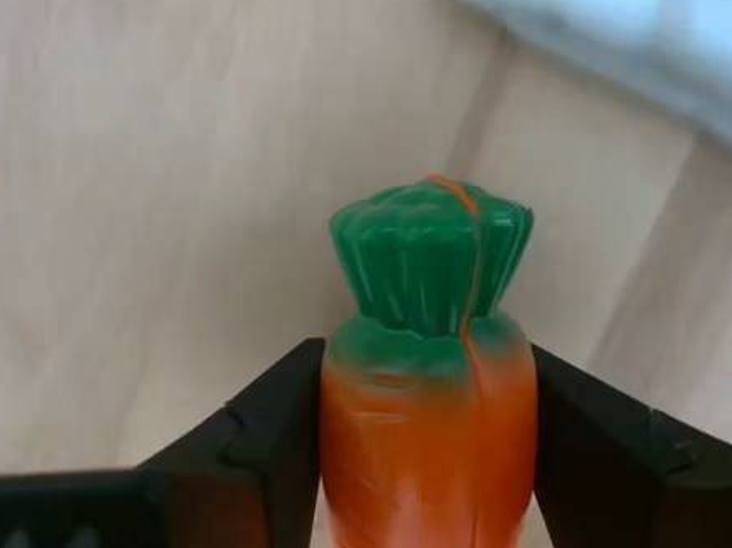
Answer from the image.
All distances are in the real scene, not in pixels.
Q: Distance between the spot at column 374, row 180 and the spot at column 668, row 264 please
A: 6.8cm.
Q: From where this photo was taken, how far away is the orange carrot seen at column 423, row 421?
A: 7.5cm.
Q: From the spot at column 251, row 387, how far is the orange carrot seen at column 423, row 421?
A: 2.7cm.
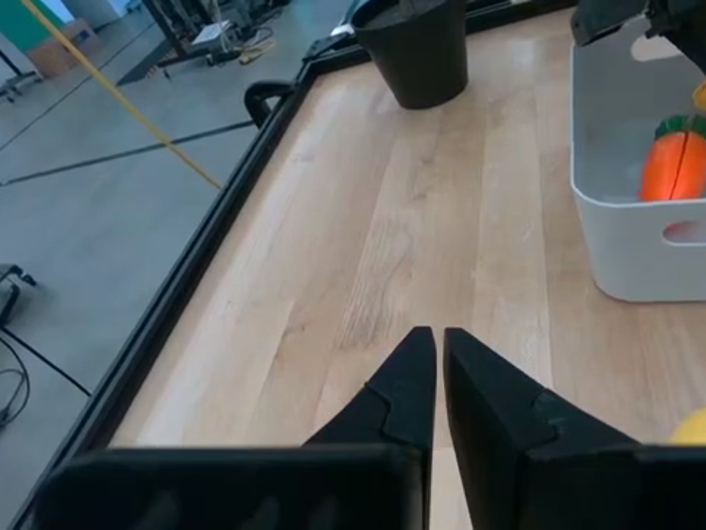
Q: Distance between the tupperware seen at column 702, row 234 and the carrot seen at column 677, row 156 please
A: 7.9cm.
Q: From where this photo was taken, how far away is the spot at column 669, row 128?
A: 28.5cm.
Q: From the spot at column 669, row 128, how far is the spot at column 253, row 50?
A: 401.9cm.
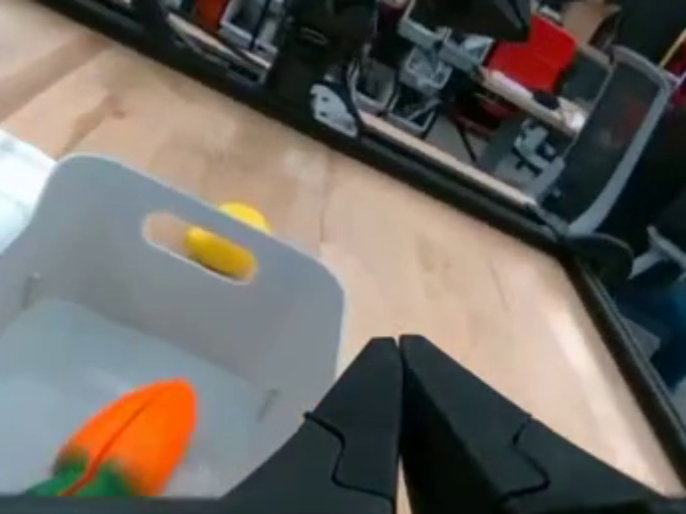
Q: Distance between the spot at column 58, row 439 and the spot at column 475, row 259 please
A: 43.8cm.
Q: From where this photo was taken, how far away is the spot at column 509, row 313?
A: 56.5cm.
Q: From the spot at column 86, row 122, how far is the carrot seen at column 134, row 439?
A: 29.5cm.
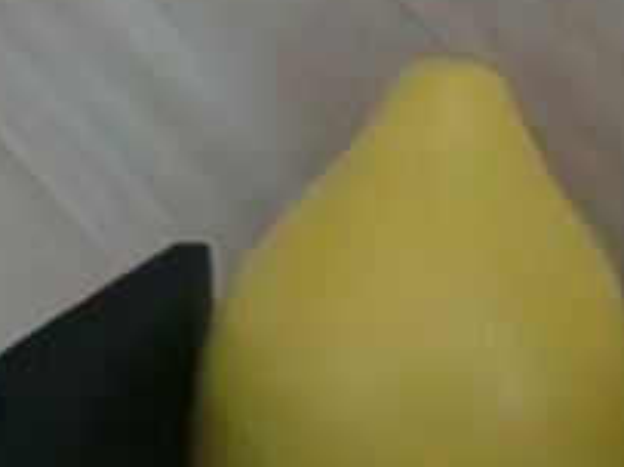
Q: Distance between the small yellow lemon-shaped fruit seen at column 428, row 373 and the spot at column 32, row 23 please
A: 6.6cm.
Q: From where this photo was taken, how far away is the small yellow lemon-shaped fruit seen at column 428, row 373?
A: 8.7cm.
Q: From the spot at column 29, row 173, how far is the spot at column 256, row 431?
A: 5.0cm.
